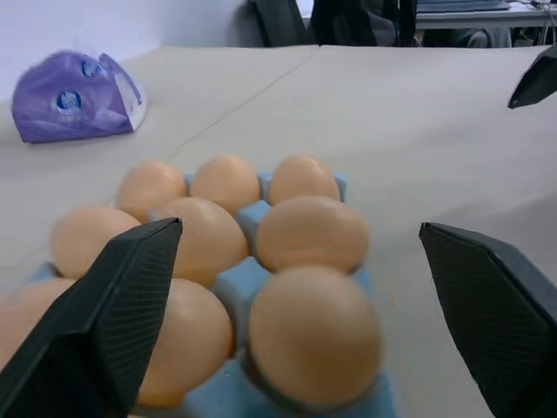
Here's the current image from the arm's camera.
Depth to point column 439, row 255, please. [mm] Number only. 91
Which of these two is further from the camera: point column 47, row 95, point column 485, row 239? point column 47, row 95
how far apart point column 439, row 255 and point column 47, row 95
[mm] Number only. 395
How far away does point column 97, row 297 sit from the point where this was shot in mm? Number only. 60
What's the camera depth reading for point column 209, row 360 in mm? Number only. 109
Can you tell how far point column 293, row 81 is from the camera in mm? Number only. 521
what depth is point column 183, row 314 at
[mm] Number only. 110
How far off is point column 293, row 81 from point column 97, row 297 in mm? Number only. 510
